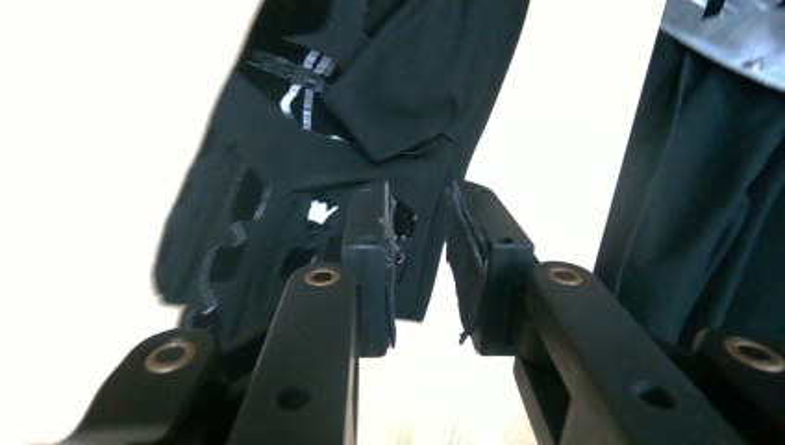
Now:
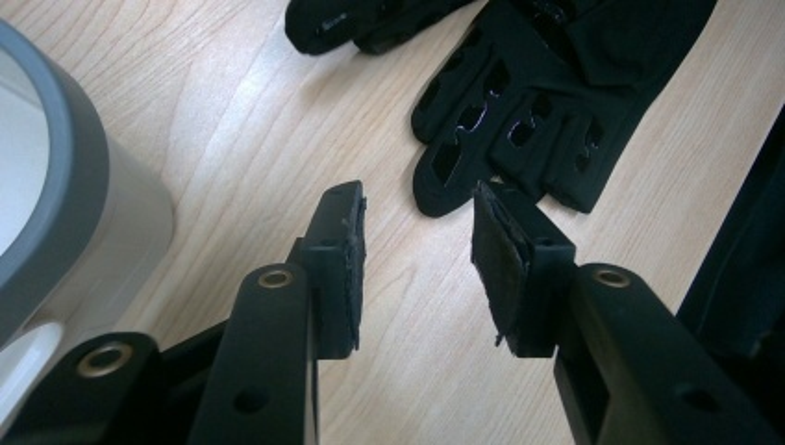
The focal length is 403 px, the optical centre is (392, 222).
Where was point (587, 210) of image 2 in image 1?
[418, 318]
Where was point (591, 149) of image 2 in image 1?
[404, 243]
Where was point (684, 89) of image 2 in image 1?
[521, 105]
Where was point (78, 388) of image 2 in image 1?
on the gripper
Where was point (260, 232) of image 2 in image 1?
out of view
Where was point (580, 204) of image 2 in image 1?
[406, 316]
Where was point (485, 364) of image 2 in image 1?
out of view
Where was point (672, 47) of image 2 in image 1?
[489, 60]
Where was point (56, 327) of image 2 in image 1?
out of view
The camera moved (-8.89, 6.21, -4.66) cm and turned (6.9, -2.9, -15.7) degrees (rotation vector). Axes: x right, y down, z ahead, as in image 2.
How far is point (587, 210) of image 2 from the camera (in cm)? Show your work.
Same point in image 1: (418, 318)
Lens distortion: small
Corrected for the turn = (418, 318) rotated by (-6.9, 2.9, 15.7) degrees = (405, 377)
Parallax in x = 405 - 587 = -182 px
Pixels from centre = 405 - 392 = 13 px
Depth = (focal length · move right - pixels from centre · move ahead) / parallax = (403 · (-8.89) - 13 · (-4.66)) / (-182) = (-3582.67 - (-60.58)) / (-182) = -3522.09 / (-182) = 19.4 cm
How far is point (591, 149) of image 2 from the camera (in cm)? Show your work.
Same point in image 1: (404, 243)
Lens distortion: small
Corrected for the turn = (404, 243) rotated by (-6.9, 2.9, 15.7) degrees = (412, 297)
Parallax in x = 412 - 591 = -179 px
Pixels from centre = 412 - 392 = 20 px
Depth = (focal length · move right - pixels from centre · move ahead) / parallax = (403 · (-8.89) - 20 · (-4.66)) / (-179) = (-3582.67 - (-93.2)) / (-179) = -3489.47 / (-179) = 19.5 cm
